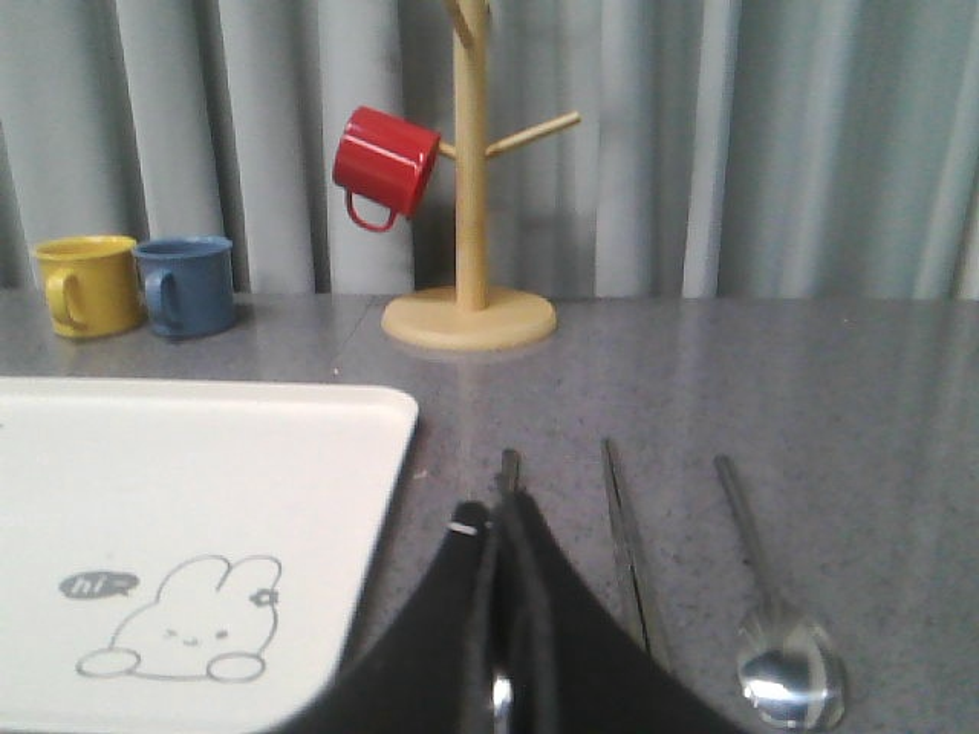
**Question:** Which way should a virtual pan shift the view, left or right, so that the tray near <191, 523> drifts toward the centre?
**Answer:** left

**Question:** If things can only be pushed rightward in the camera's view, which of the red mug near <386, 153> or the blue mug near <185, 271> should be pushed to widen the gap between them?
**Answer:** the red mug

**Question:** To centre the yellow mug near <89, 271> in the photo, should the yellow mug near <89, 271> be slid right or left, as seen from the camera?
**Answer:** right

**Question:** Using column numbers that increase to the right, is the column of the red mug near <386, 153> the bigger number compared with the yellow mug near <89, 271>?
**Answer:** yes

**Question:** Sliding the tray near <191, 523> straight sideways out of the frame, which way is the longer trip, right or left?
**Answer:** right

